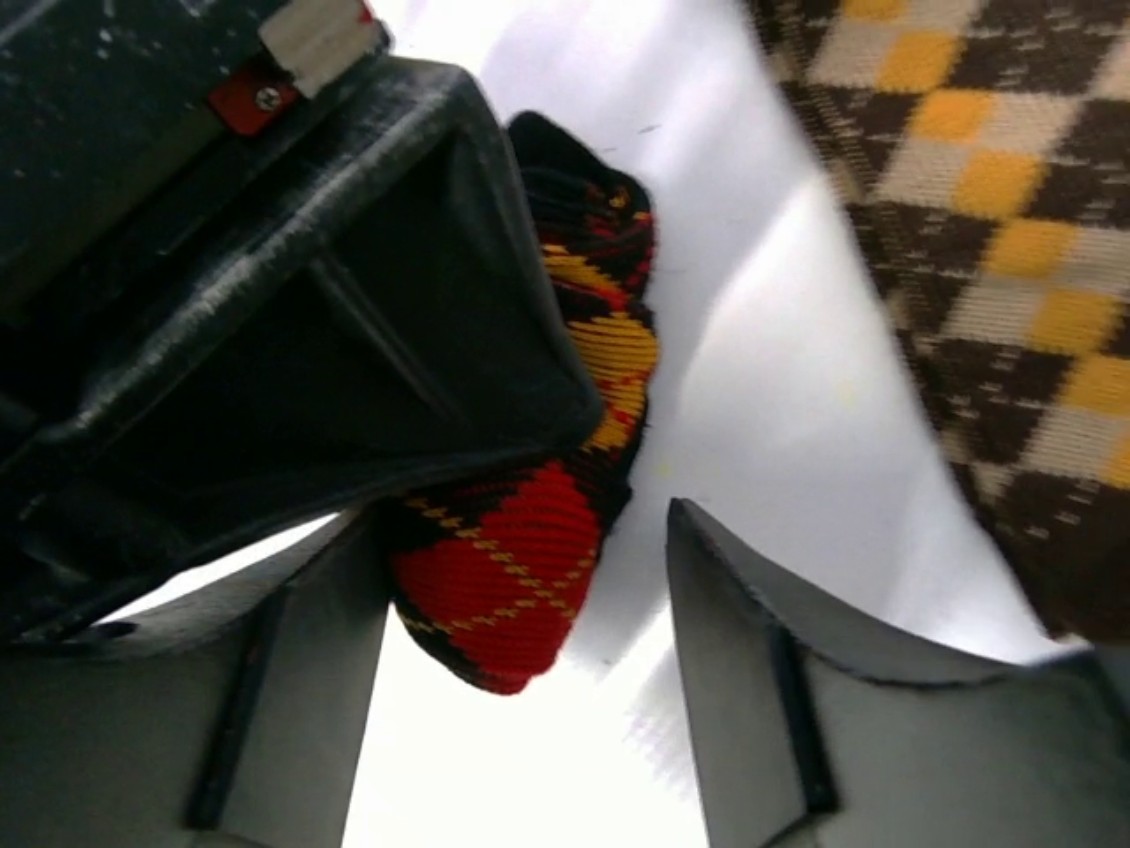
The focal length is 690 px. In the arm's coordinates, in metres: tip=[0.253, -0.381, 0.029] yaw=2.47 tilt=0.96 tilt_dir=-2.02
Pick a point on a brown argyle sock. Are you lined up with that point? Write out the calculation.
Brown argyle sock: pixel (989, 265)
Where the gripper would land if lowered straight down: (535, 510)
Gap right in the picture ≈ 0.088 m
Gap up in the picture ≈ 0.048 m
Picture right, in the arm's axes = (cos(yaw), sin(yaw)) = (cos(2.47), sin(2.47)) = (-0.783, 0.622)
Picture up, in the arm's axes = (-sin(yaw), cos(yaw)) = (-0.622, -0.783)
Move = gap right × picture right + gap up × picture up = 0.088 × (-0.783, 0.622) + 0.048 × (-0.622, -0.783) = (-0.099, 0.017) m
Target = tip + move = (0.253, -0.381) + (-0.099, 0.017) = (0.154, -0.364) m
Length of the move = √((-0.099)² + 0.017²) = 0.100 m
Lined up (within 0.02 m)? 0.100 ≥ 0.02, so no
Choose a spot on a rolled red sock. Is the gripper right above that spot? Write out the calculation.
Rolled red sock: pixel (601, 336)
Where the gripper would land if lowered straight down: (535, 510)
Gap right in the picture ≈ 0.017 m
Gap up in the picture ≈ 0.035 m
Picture right, in the arm's axes = (cos(yaw), sin(yaw)) = (cos(2.47), sin(2.47)) = (-0.783, 0.622)
Picture up, in the arm's axes = (-sin(yaw), cos(yaw)) = (-0.622, -0.783)
Move = gap right × picture right + gap up × picture up = 0.017 × (-0.783, 0.622) + 0.035 × (-0.622, -0.783) = (-0.035, -0.017) m
Target = tip + move = (0.253, -0.381) + (-0.035, -0.017) = (0.218, -0.398) m
Length of the move = √((-0.035)² + (-0.017)²) = 0.039 m
Lined up (within 0.02 m)? 0.039 ≥ 0.02, so no
